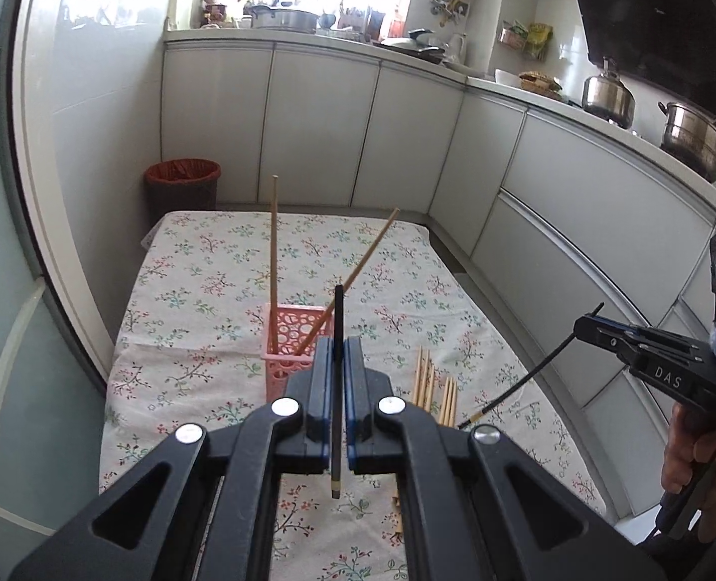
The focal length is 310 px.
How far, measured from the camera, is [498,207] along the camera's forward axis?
1004 millimetres

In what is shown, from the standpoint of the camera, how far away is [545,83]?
97.5 cm

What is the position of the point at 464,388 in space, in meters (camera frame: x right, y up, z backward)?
(0.154, -0.141, -0.409)

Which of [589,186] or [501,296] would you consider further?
[501,296]

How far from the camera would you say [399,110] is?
1063 mm

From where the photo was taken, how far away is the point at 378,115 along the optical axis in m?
1.056

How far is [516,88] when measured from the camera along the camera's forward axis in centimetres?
78.8

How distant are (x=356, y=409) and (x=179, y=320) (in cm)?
39.2

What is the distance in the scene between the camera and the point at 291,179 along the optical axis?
1.139 metres

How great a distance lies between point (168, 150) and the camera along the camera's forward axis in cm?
89.6

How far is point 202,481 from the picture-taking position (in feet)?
0.187

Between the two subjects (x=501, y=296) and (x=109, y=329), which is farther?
(x=501, y=296)

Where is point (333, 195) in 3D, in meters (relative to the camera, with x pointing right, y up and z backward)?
(-0.100, 0.396, -1.242)

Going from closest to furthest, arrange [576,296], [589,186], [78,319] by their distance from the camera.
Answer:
[78,319] → [589,186] → [576,296]

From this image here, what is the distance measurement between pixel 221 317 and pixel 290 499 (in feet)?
0.871

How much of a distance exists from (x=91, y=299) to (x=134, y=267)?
514 millimetres

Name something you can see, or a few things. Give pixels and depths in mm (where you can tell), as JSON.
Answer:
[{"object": "pink perforated holder", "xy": [287, 349]}, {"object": "black chopstick", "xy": [338, 349], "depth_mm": 117}]

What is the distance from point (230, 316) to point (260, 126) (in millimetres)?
846
